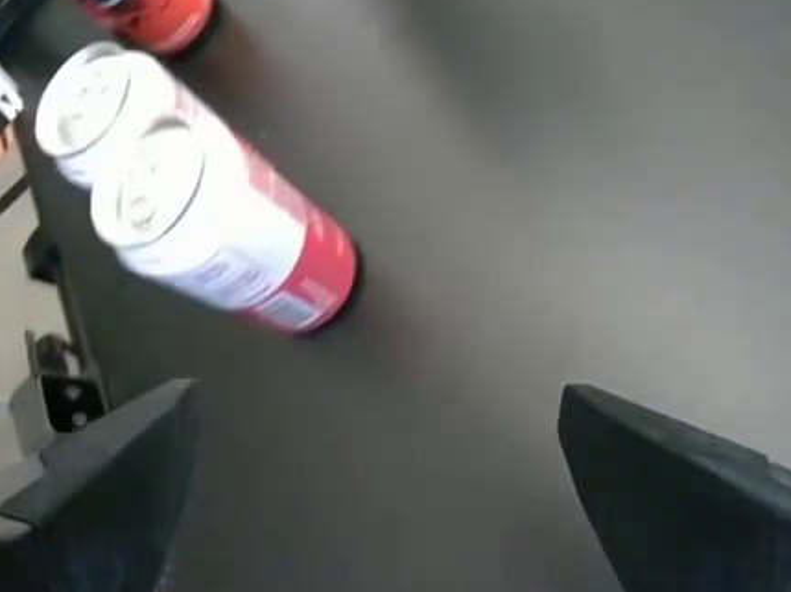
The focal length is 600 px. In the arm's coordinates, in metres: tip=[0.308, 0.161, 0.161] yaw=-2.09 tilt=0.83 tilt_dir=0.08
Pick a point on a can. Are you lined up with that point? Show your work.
Can: pixel (209, 227)
Going straight down, the gripper lands at: (564, 443)
Error right in the picture ≈ -0.094 m
Error up in the picture ≈ 0.074 m
Picture right, in the arm's axes = (cos(yaw), sin(yaw)) = (cos(-2.09), sin(-2.09)) = (-0.496, -0.868)
Picture up, in the arm's axes = (-sin(yaw), cos(yaw)) = (0.868, -0.496)
Move = error right × picture right + error up × picture up = -0.094 × (-0.496, -0.868) + 0.074 × (0.868, -0.496) = (0.111, 0.045) m
Goal = tip + move = (0.308, 0.161) + (0.111, 0.045) = (0.419, 0.206) m
Length of the move = √(0.111² + 0.045²) = 0.120 m
Lined up (within 0.02 m)? 0.120 ≥ 0.02, so no
